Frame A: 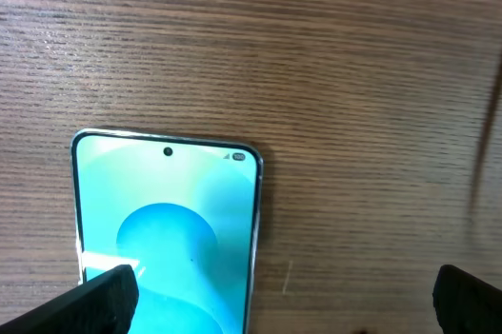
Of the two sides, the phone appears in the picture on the left.
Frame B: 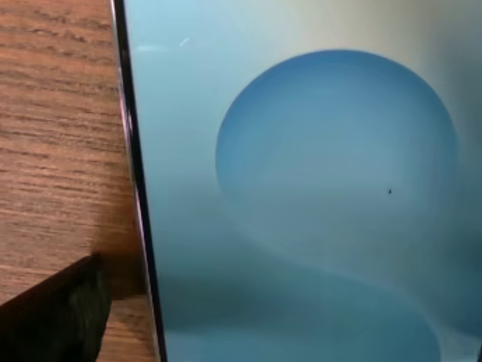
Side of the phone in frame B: right.
